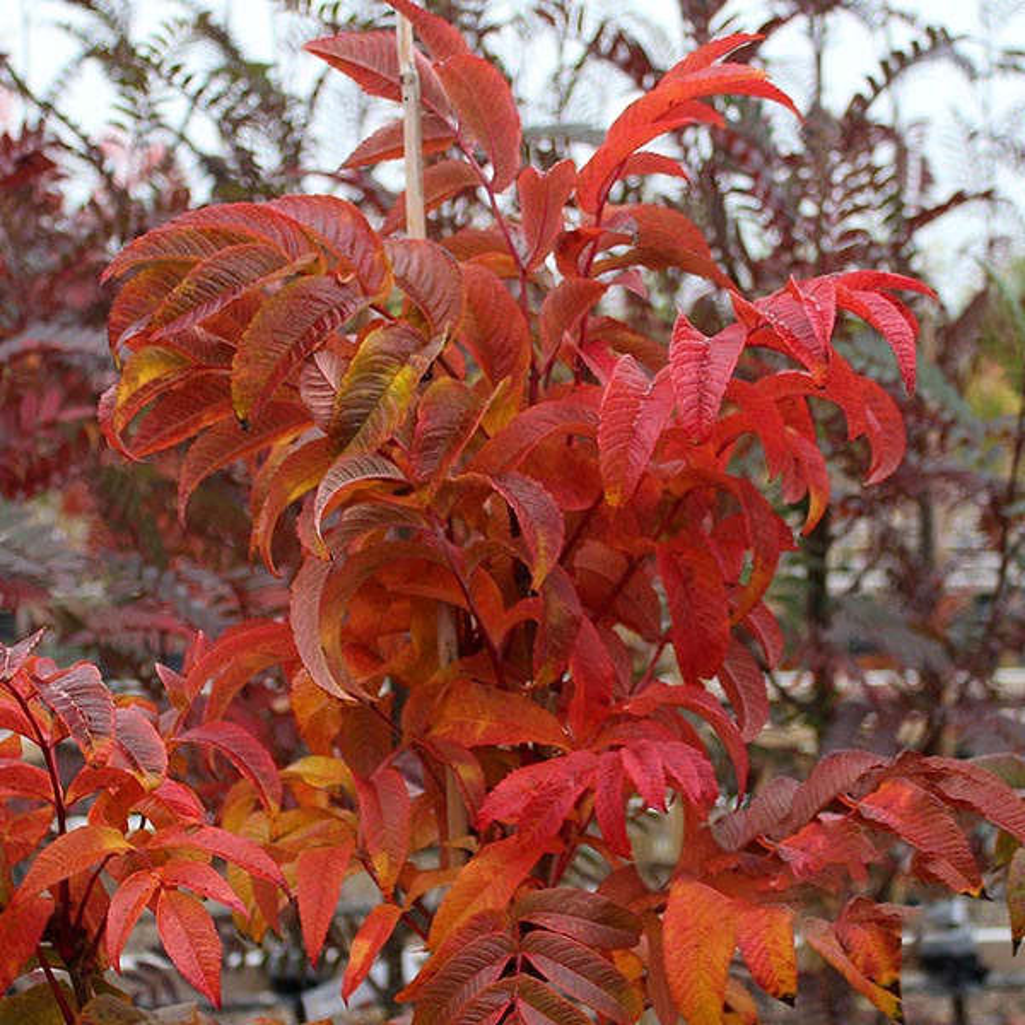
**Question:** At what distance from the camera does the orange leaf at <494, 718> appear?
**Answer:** 1.099 m

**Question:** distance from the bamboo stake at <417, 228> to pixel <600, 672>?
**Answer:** 0.250 m

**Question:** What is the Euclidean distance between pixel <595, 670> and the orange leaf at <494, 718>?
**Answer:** 0.056 m

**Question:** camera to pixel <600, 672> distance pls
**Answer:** 1.106 m

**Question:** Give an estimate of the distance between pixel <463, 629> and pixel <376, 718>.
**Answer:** 0.075 m

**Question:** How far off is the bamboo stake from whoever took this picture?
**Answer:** 1.147 m

